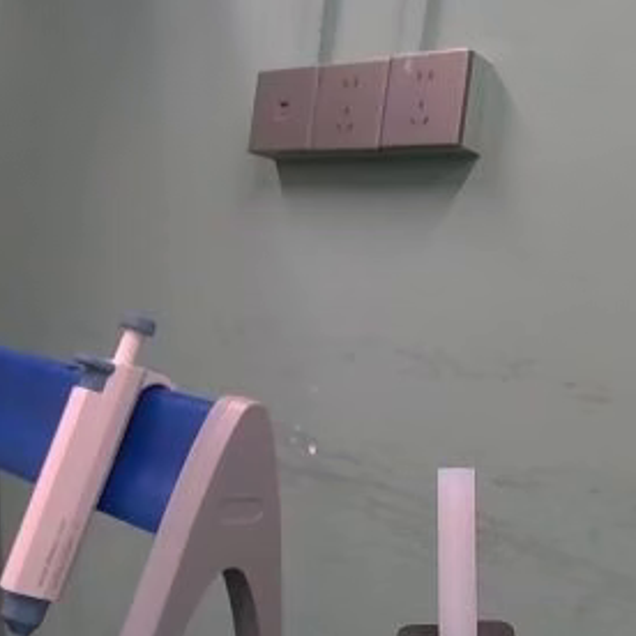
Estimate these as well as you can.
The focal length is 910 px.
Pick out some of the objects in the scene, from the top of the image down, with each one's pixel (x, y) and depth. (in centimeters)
wall power outlet: [284, 97], 92.0 cm
wall power outlet: [432, 100], 80.8 cm
wall power outlet: [349, 114], 86.6 cm

